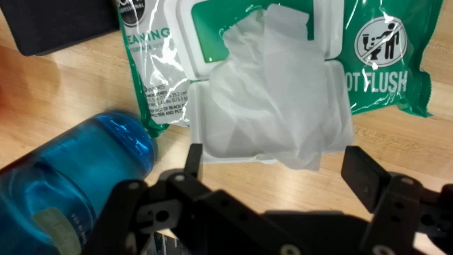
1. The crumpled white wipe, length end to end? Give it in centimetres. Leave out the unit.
10.1
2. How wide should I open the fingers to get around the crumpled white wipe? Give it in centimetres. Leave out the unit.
6.6
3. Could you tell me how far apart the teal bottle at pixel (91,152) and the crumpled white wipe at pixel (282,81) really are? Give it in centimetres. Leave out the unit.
17.3
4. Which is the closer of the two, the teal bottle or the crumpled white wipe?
crumpled white wipe
